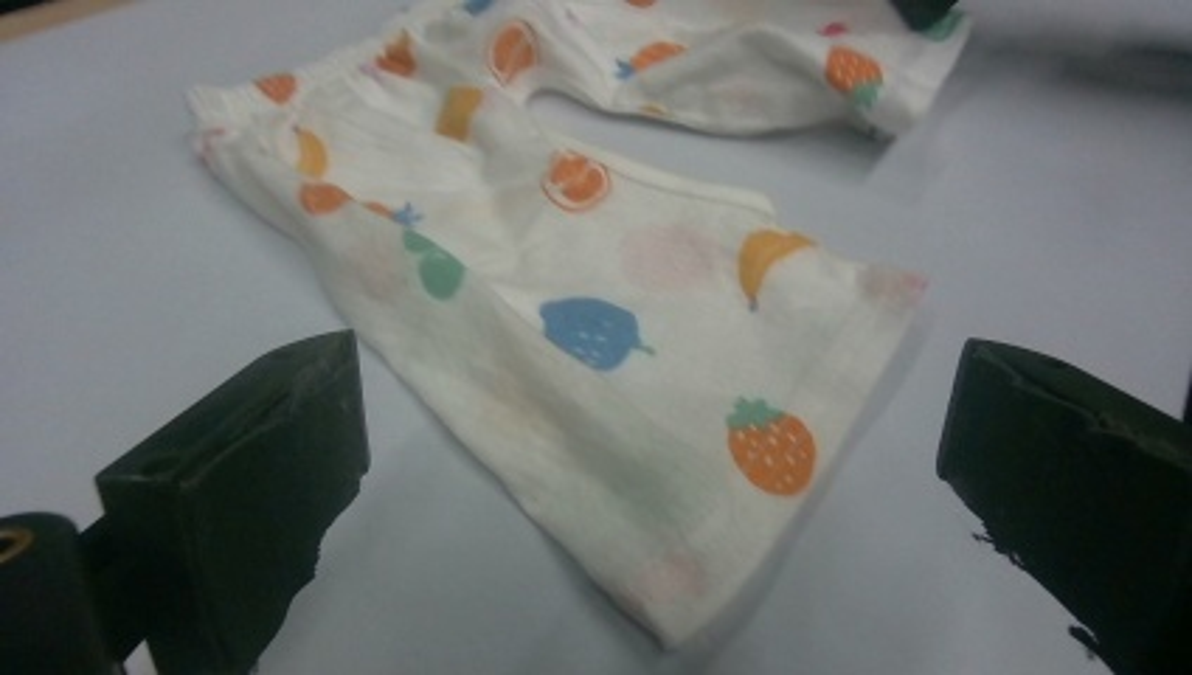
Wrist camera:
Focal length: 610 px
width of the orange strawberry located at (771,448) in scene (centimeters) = 2.4
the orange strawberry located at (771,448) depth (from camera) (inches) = 6.4
